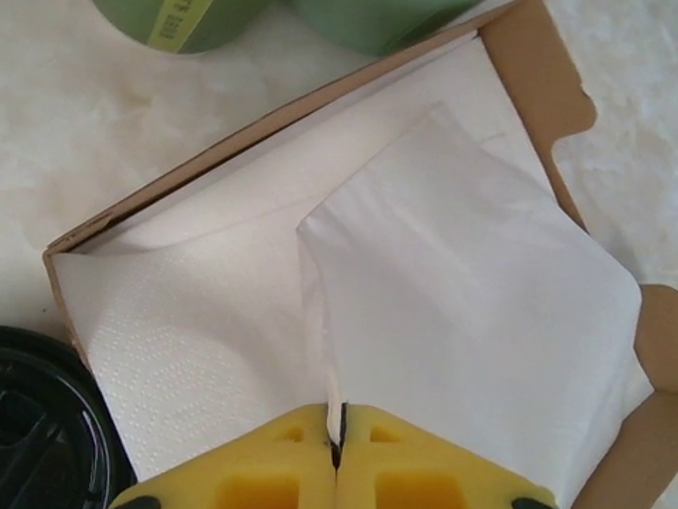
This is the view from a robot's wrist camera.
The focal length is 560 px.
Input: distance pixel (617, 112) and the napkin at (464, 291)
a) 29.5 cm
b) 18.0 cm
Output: b
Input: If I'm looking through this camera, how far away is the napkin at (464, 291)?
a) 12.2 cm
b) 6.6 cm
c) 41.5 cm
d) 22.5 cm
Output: d
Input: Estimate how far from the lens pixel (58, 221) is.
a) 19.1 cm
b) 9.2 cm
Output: a
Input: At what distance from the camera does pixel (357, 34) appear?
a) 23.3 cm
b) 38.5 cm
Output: a
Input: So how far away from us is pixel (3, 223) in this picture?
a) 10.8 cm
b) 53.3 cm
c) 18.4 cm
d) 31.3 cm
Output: c
